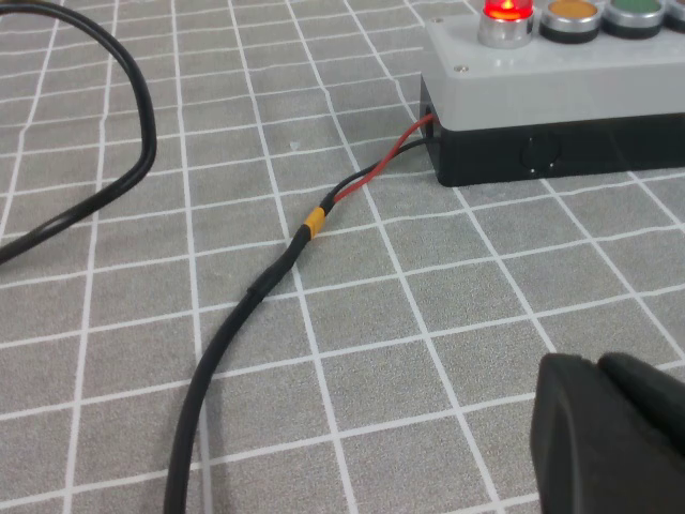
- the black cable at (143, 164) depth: 0.312 m
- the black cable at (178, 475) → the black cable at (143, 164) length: 0.152 m
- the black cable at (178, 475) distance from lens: 0.229 m
